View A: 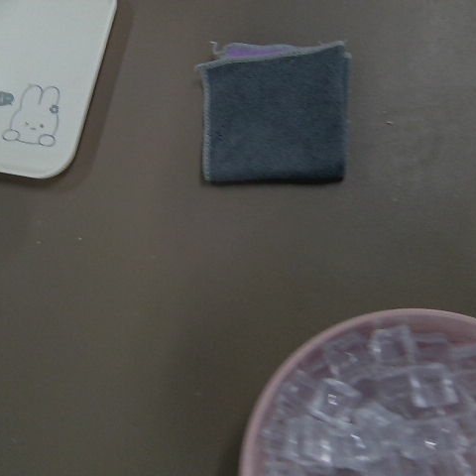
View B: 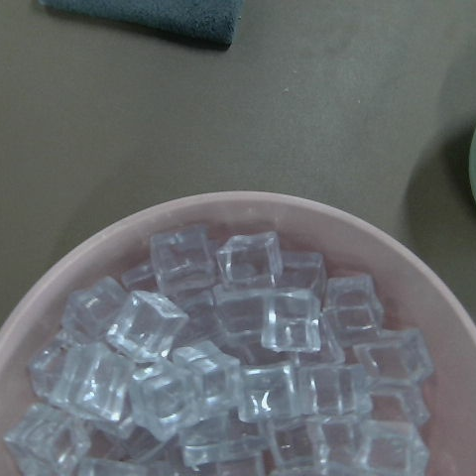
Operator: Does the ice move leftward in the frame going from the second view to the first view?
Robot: no
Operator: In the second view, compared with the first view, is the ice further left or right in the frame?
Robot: left
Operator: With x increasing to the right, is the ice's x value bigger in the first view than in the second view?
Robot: yes
